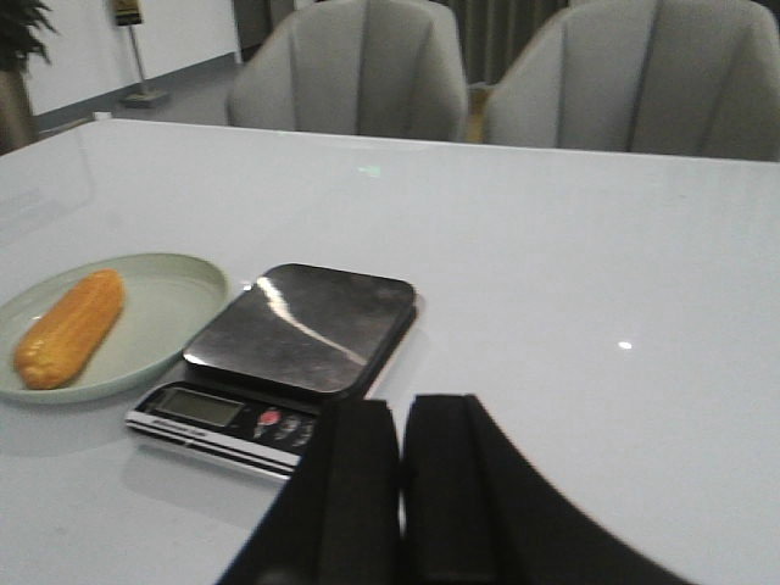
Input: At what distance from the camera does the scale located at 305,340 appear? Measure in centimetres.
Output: roughly 42.6 centimetres
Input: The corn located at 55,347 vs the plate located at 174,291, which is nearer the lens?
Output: the corn
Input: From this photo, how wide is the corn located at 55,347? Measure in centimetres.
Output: roughly 4.6 centimetres
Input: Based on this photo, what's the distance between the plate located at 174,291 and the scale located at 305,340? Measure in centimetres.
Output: roughly 18.6 centimetres
